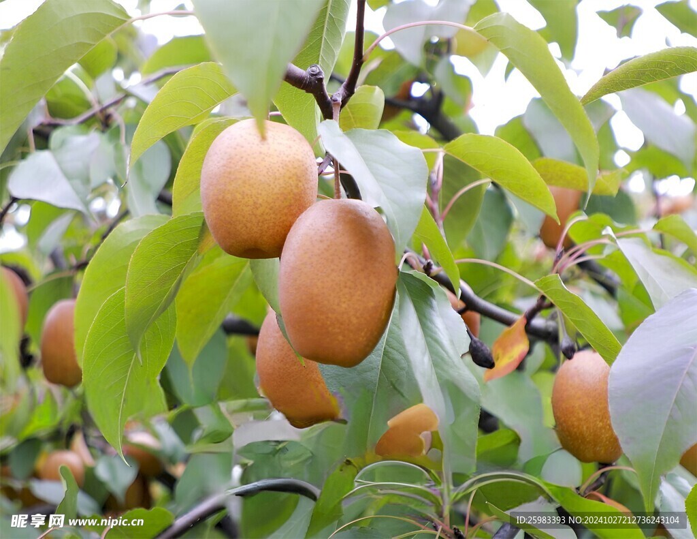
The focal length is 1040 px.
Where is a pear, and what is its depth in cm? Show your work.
Location: (291, 379)
Edges: (259, 332), (319, 422)
Span in the image = sqrt((319 - 259)**2 + (422 - 332)**2) = 108 px
Real span ~ 6.3 cm
Depth = focal length * real span / span in the image = 1040 * 6.3 / 108 = 60.7 cm
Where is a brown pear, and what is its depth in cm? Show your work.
Location: (337, 282)
Edges: (331, 363), (344, 199)
Span in the image = sqrt((344 - 331)**2 + (363 - 199)**2) = 165 px
Real span ~ 7.8 cm
Depth = focal length * real span / span in the image = 1040 * 7.8 / 165 = 49.2 cm
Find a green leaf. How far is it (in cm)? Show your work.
Location: (440, 366)
Edges: (414, 273), (469, 471)
Span in the image = sqrt((469 - 414)**2 + (471 - 273)**2) = 205 px
Real span ~ 10.7 cm
Depth = focal length * real span / span in the image = 1040 * 10.7 / 205 = 54.3 cm
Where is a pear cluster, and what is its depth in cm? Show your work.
Location: (310, 262)
Edges: (251, 119), (339, 415)
Span in the image = sqrt((339 - 251)**2 + (415 - 119)**2) = 309 px
Real span ~ 15.1 cm
Depth = focal length * real span / span in the image = 1040 * 15.1 / 309 = 50.8 cm
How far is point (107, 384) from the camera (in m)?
0.631
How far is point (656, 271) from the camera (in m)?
0.673
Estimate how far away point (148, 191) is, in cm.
81.4
